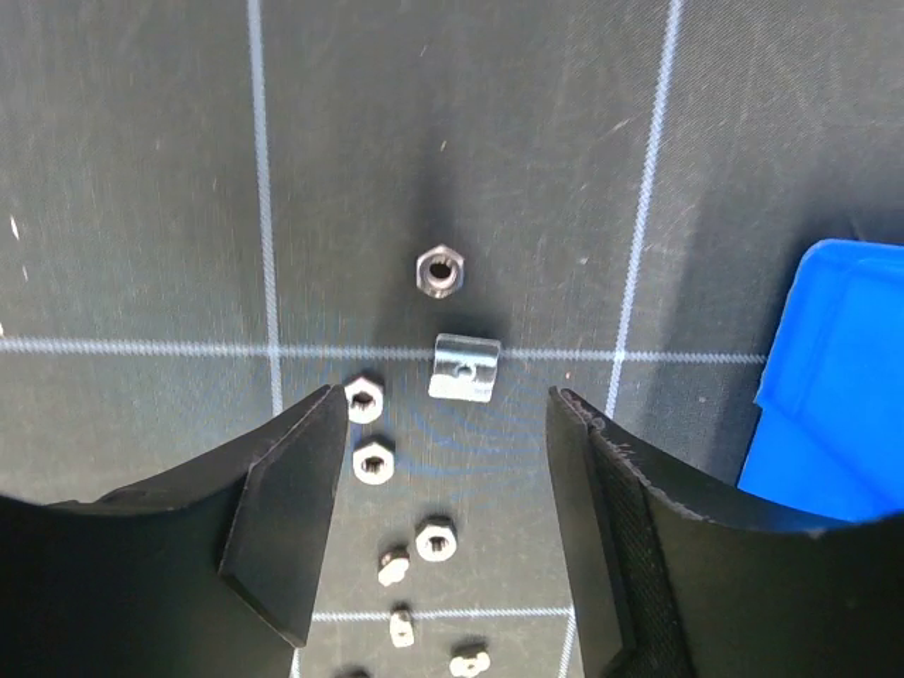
Which way should the blue tray @ (827, 451) slide to reach the nearer side edge of the photo, right or left? Right.
Would the blue tray @ (827, 451) get closer to the centre if the camera's view shifted right? Yes.
